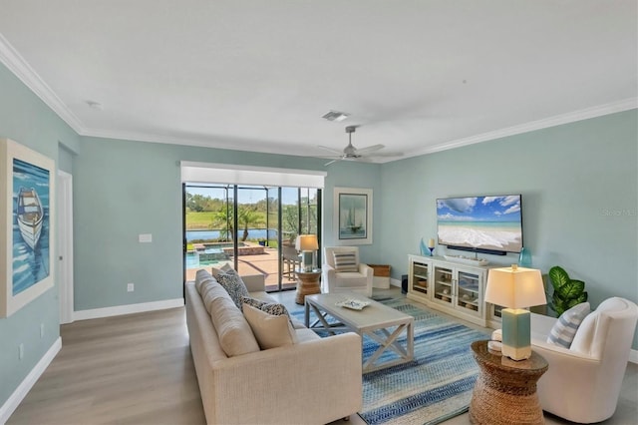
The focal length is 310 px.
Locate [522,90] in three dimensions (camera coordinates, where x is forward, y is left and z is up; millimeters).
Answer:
(2850, -1877, 1125)

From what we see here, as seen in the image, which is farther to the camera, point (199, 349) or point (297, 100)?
point (297, 100)

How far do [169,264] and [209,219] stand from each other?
36.6 inches

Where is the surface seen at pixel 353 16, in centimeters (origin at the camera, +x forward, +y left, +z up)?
(178, -20, 113)

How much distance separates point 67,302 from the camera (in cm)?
409

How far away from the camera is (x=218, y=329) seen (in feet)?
6.72

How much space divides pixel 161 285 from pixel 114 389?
2229mm

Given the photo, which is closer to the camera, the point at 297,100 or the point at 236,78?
the point at 236,78

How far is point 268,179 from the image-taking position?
5.45 metres

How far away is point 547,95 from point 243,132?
3511 mm

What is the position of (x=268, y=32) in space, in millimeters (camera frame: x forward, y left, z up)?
(1948, 317, 1133)

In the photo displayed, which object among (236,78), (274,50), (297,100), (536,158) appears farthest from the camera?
(536,158)

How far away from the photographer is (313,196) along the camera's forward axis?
602 centimetres

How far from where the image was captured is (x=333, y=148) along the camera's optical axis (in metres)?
5.34

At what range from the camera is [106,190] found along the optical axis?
4352mm

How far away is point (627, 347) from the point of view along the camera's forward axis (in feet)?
7.03

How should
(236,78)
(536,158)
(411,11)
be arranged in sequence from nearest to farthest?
(411,11), (236,78), (536,158)

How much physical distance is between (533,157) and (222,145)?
4.44 metres

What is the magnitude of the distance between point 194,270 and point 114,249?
1.22 metres

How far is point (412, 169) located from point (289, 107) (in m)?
3.21

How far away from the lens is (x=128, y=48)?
2.14 meters

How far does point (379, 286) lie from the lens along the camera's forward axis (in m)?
5.98

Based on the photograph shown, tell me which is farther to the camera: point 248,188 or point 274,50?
point 248,188
